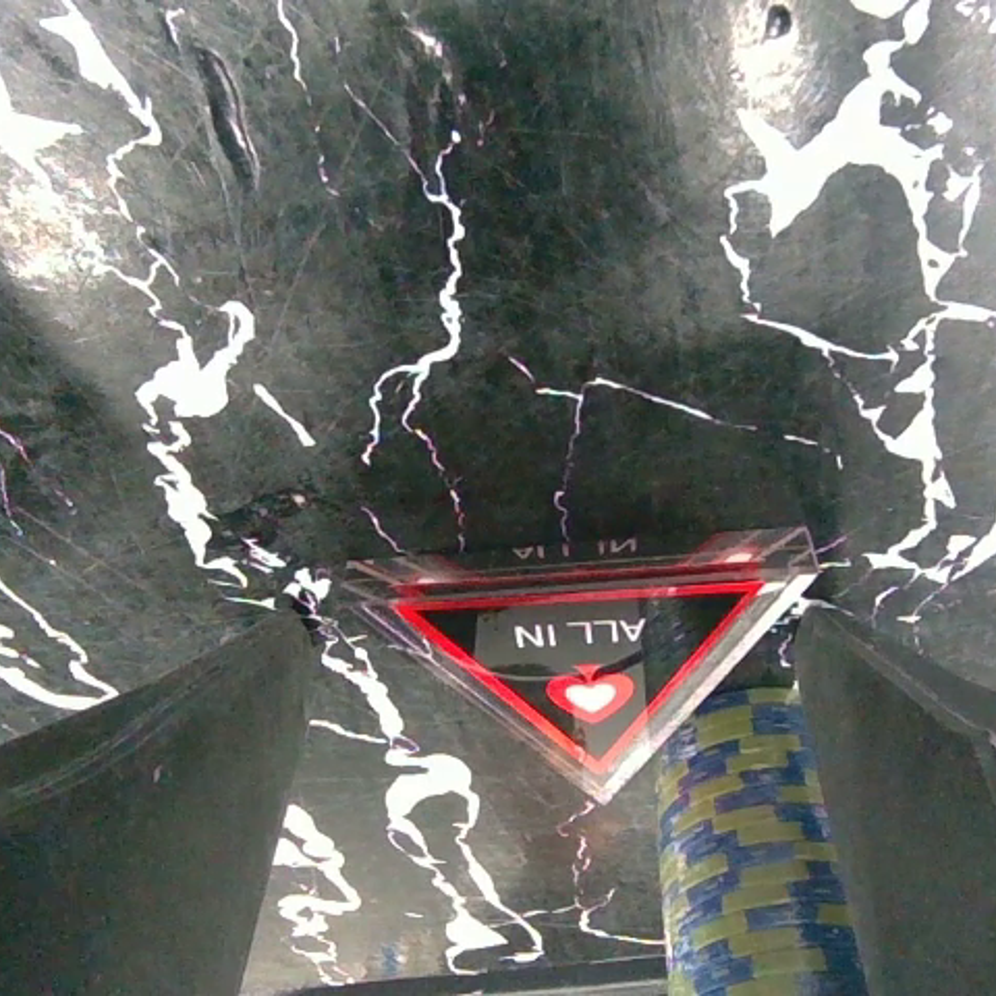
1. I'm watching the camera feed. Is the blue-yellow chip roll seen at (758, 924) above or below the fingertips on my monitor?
Below.
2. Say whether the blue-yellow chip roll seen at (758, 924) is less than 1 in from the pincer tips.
Nope.
